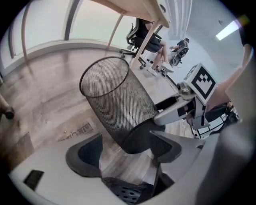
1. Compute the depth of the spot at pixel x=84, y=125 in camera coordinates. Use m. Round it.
About 0.22 meters
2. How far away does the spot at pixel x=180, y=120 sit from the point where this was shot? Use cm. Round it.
About 69 centimeters
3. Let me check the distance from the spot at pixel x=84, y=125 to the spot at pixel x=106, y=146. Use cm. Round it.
About 13 centimeters
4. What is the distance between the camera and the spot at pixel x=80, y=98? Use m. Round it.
About 0.27 meters
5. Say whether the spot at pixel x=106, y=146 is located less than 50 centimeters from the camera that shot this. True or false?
True
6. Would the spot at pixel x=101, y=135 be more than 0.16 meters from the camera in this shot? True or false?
False
